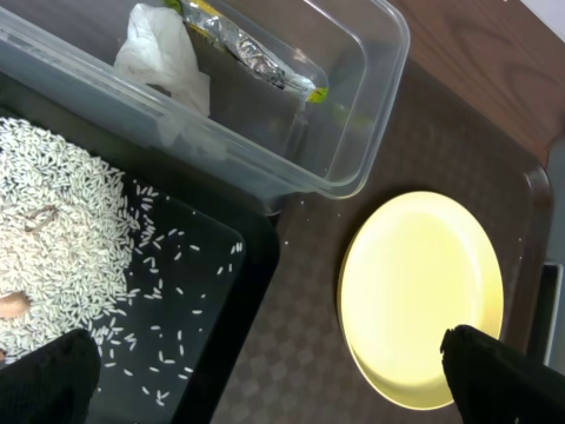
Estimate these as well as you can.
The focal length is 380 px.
Depth reading at pixel [511, 298]? (Unit: millimeters) No need to be exact. Answer: 413
Depth reading at pixel [230, 201]? (Unit: millimeters) No need to be exact. Answer: 276
Depth reading at pixel [153, 376]? (Unit: millimeters) No need to be exact. Answer: 252
Depth reading at pixel [118, 298]? (Unit: millimeters) No need to be exact. Answer: 248
Depth reading at pixel [396, 331]? (Unit: millimeters) No need to be exact. Answer: 343
